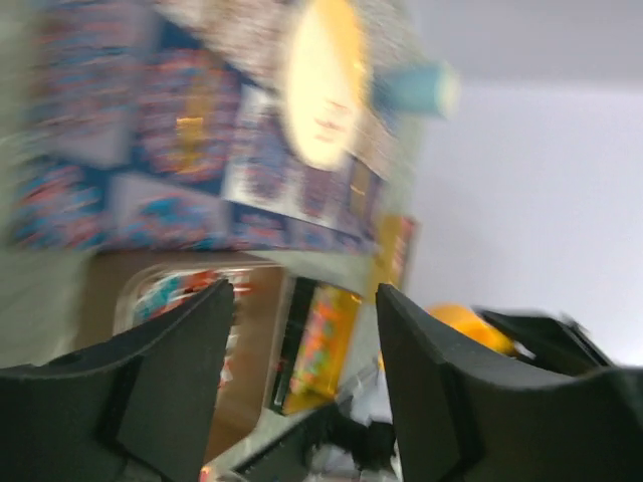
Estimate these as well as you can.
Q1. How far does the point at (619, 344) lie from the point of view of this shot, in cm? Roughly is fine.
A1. about 78cm

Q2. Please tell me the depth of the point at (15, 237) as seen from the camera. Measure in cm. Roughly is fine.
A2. about 23cm

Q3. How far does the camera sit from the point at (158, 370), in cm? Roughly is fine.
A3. about 8cm

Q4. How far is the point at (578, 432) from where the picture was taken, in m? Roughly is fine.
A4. about 0.04m

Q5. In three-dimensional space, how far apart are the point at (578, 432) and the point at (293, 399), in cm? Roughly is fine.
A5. about 56cm

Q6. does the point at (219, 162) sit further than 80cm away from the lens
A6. no

